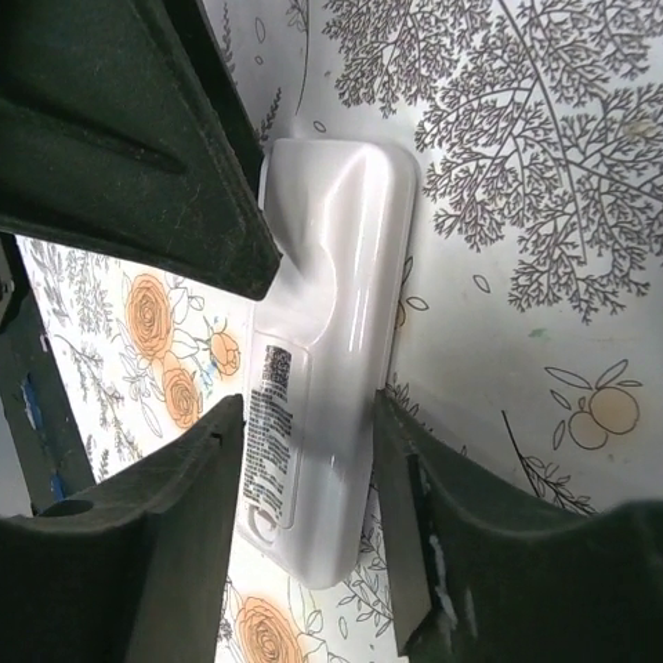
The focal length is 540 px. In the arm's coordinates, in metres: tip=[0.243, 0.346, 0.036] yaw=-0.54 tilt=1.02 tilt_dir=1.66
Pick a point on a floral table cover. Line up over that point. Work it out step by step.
Floral table cover: pixel (576, 348)
Going straight down, the gripper lands at: (309, 407)
Offset right in the picture ~ 0.063 m
Offset up in the picture ~ 0.020 m
Picture right, in the arm's axes = (cos(yaw), sin(yaw)) = (cos(-0.54), sin(-0.54)) = (0.858, -0.514)
Picture up, in the arm's axes = (-sin(yaw), cos(yaw)) = (0.514, 0.858)
Move = offset right * picture right + offset up * picture up = 0.063 * (0.858, -0.514) + 0.020 * (0.514, 0.858) = (0.064, -0.015) m
Goal = tip + move = (0.243, 0.346) + (0.064, -0.015) = (0.307, 0.331) m
Length of the move = sqrt(0.064**2 + (-0.015)**2) = 0.066 m
Lined up before the move (within 0.02 m)? 0.066 >= 0.02, so no
